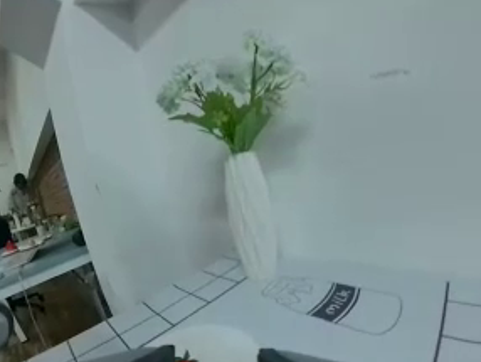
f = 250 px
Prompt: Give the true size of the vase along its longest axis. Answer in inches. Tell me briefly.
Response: Around 8.0 inches long.

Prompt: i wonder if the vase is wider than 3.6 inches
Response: No.

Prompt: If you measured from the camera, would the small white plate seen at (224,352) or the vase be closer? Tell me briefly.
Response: Looks like the small white plate.

